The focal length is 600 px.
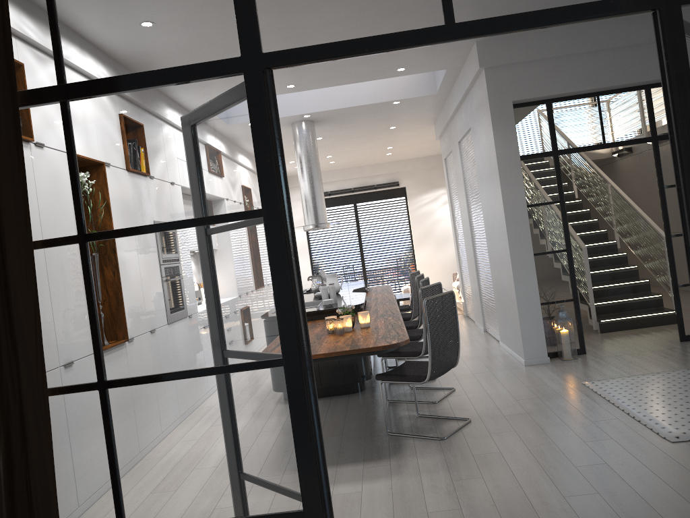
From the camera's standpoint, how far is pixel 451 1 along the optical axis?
2002 mm

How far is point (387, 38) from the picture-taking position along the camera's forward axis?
79.1 inches

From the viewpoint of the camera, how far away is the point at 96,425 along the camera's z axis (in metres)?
2.07

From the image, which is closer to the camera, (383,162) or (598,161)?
(598,161)

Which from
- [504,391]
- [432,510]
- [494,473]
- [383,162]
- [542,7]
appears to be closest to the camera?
[542,7]

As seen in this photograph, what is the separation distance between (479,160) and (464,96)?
0.87 metres

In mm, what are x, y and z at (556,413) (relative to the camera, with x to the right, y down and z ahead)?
(1587, 1280, 4489)

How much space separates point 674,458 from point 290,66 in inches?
122

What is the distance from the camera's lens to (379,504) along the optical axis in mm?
3350

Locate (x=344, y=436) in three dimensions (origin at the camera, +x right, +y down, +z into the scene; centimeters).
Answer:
(0, 150, 465)

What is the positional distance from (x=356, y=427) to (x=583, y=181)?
664 cm

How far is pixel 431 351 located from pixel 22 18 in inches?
126

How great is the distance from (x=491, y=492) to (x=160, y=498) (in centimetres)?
198

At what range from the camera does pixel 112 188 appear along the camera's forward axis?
2.07 metres

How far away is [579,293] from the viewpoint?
7792 millimetres

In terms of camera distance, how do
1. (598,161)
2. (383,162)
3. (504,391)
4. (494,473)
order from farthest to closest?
(383,162)
(598,161)
(504,391)
(494,473)

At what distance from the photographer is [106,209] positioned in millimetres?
2070

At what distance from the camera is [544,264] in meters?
6.29

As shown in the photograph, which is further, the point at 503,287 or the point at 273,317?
the point at 503,287

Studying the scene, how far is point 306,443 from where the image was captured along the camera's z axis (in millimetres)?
2025

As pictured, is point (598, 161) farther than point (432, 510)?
Yes

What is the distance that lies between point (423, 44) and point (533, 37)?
459 cm

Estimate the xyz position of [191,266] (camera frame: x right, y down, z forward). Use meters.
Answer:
(-0.53, 0.08, 2.05)
